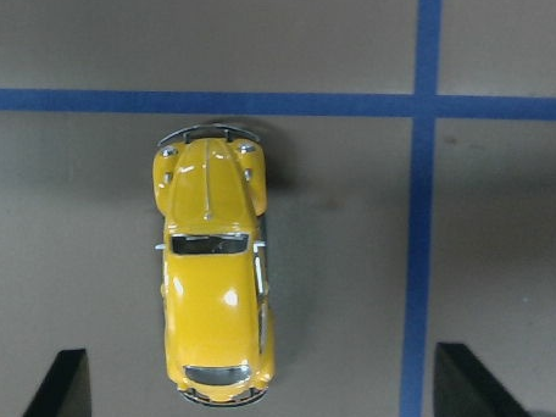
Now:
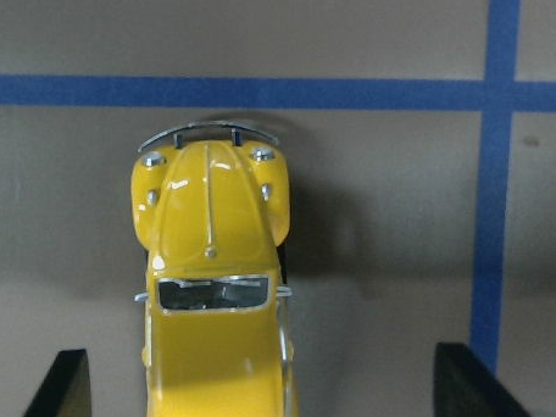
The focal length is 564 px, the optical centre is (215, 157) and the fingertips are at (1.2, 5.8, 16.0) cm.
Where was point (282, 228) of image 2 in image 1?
[260, 200]
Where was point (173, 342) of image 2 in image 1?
[183, 278]
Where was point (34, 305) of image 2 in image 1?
[83, 256]
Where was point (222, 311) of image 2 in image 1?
[216, 256]
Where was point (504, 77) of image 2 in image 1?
[428, 92]
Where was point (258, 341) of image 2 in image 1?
[241, 278]
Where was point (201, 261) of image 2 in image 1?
[201, 222]
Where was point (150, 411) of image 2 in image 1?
[166, 333]
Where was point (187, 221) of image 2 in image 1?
[191, 194]
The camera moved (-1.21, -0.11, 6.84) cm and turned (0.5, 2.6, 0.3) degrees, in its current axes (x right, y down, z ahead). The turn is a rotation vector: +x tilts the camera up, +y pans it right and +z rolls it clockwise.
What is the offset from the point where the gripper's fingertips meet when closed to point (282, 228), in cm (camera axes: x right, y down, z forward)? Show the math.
Same point in image 1: (260, 200)
Lens distortion: small
Corrected for the turn = (260, 200) rotated by (-0.5, -2.6, -0.3) degrees = (235, 205)
Parallax in x = 235 - 282 = -47 px
Pixels from centre = 235 - 215 = 20 px
Depth = (focal length · move right - pixels from centre · move ahead) / parallax = (564 · (-1.21) - 20 · 6.84) / (-47) = (-682.44 - 136.8) / (-47) = -819.24 / (-47) = 17.4 cm
Right of the camera = (x - centre x) · depth / focal length = (282 - 215) · 17.4 / 564 = 2.1 cm
Down from the camera = (y - centre y) · depth / focal length = (228 - 157) · 17.4 / 564 = 2.2 cm
Offset = (right, down, depth) - fingertips = (2.1, 2.2, 17.4) - (1.2, 5.8, 16.0) = (0.9, -3.6, 1.4) cm
If I closed now, would that point be between the fingertips? no
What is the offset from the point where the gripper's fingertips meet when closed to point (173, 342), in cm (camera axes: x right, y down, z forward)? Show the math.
Same point in image 1: (183, 278)
Lens distortion: small
Corrected for the turn = (183, 278) rotated by (-0.5, -2.6, -0.3) degrees = (158, 284)
Parallax in y = 284 - 342 = -58 px
Pixels from centre = 284 - 157 = 127 px
Depth = (focal length · move down - pixels from centre · move ahead) / parallax = (564 · (-0.11) - 127 · 6.84) / (-58) = (-62.04 - 868.68) / (-58) = -930.72 / (-58) = 16.0 cm
Right of the camera = (x - centre x) · depth / focal length = (173 - 215) · 16.0 / 564 = -1.2 cm
Down from the camera = (y - centre y) · depth / focal length = (342 - 157) · 16.0 / 564 = 5.2 cm
Offset = (right, down, depth) - fingertips = (-1.2, 5.2, 16.0) - (1.2, 5.8, 16.0) = (-2.4, -0.6, 0.0) cm
If I closed now, would that point be between the fingertips? maybe
